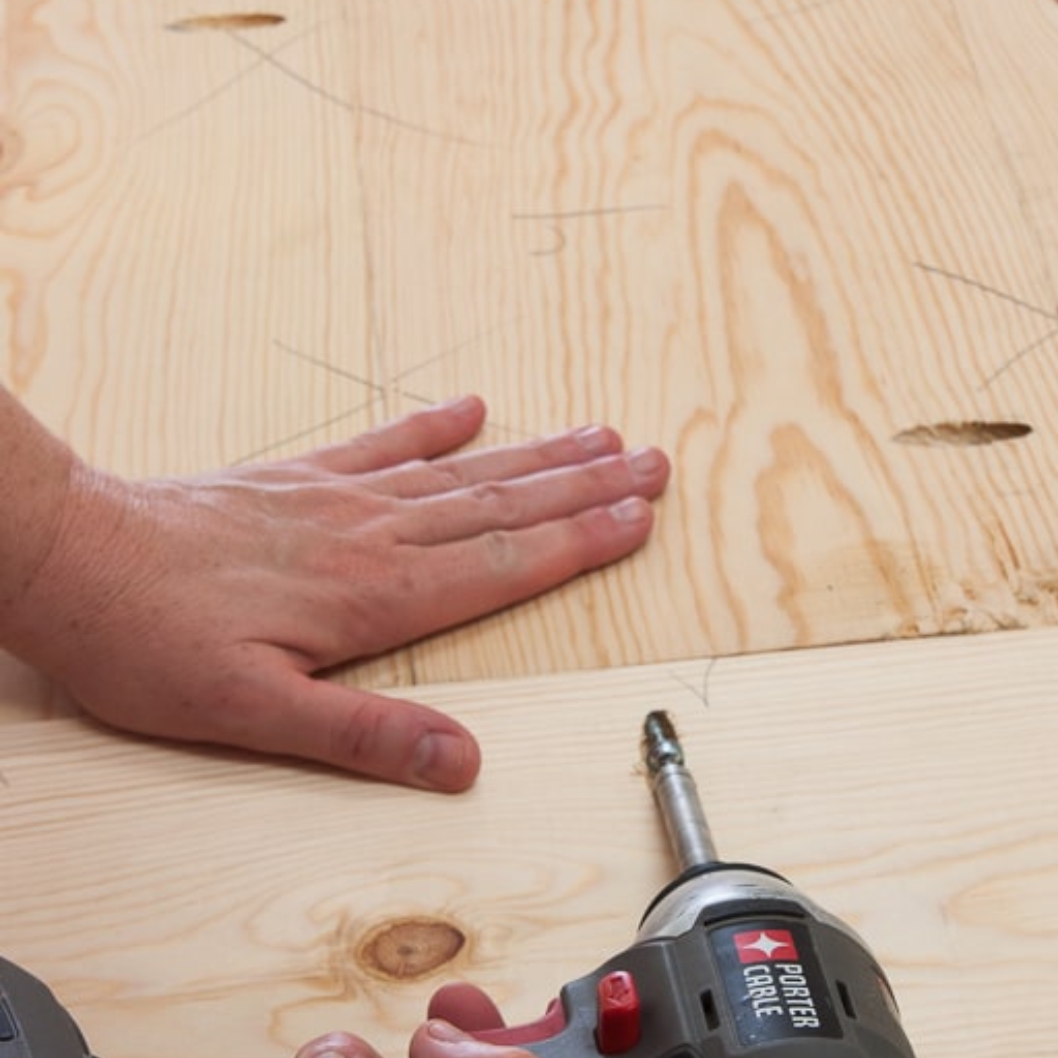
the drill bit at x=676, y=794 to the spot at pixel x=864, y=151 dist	0.291 m.
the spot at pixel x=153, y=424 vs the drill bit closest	The drill bit.
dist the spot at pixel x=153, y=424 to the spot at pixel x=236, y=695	0.127 m.
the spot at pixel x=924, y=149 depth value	0.864 m.
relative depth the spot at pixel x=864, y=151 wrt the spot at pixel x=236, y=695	0.169 m.
